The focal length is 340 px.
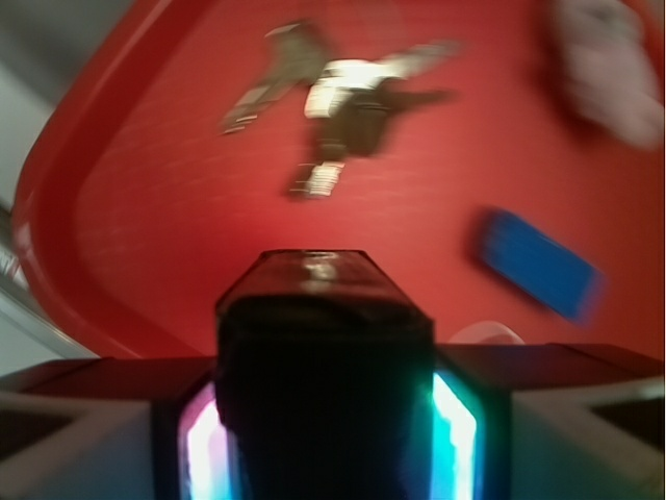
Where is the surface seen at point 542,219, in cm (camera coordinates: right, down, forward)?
(11.7, -1.8, 17.2)

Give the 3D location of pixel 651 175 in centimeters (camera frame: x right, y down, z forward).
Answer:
(19.3, -4.6, 17.7)

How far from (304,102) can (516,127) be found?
103mm

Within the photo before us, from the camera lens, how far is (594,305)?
0.19 meters

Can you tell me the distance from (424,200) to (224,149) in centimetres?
9.3

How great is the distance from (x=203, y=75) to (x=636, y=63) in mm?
188

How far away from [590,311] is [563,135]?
102mm

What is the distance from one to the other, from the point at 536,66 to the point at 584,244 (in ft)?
0.32

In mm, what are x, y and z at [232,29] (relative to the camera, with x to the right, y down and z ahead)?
(-34, -92, 136)

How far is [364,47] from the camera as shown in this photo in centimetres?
14.4

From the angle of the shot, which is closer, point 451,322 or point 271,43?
point 271,43

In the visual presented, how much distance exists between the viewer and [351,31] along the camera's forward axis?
142mm

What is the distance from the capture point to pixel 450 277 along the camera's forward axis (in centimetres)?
17.1

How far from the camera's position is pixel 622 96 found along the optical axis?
0.439ft

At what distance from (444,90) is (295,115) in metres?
0.07

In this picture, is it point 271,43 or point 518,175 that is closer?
point 271,43

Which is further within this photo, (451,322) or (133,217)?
(451,322)

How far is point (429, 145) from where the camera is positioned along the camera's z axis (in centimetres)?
15.6

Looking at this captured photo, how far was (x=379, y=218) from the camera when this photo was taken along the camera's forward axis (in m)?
0.16

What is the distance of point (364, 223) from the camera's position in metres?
0.16

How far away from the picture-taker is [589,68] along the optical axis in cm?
13.3
